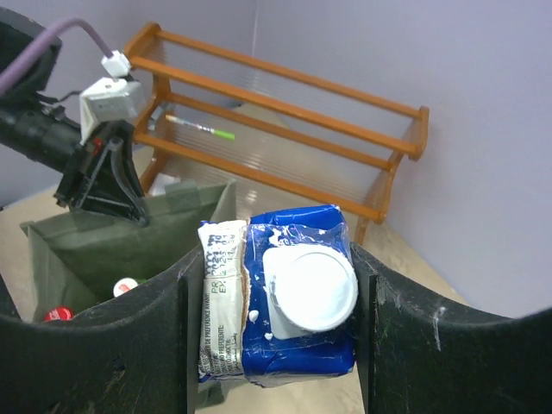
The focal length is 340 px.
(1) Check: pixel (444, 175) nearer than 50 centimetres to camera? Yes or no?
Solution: no
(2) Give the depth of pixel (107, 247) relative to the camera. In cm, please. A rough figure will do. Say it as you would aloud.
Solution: forty-four centimetres
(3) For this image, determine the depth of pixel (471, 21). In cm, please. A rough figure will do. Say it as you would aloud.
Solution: forty-seven centimetres
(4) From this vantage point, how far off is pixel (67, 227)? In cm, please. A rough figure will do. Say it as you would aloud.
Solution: forty centimetres
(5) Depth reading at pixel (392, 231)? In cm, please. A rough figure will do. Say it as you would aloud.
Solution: seventy-nine centimetres
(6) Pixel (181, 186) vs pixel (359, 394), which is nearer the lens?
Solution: pixel (181, 186)
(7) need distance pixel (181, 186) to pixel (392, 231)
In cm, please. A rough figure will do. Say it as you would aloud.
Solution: fifty-three centimetres
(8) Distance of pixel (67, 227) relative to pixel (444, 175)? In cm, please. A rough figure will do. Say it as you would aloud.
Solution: sixty centimetres
